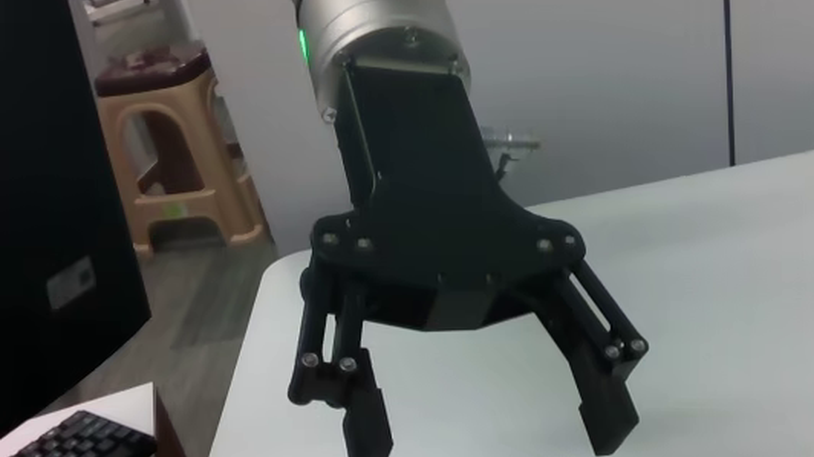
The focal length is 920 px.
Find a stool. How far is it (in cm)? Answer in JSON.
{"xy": [164, 86], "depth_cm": 230.7}
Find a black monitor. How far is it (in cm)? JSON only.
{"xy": [72, 297], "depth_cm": 82.3}
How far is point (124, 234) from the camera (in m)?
0.86
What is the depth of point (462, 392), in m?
0.54
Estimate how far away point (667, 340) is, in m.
0.55
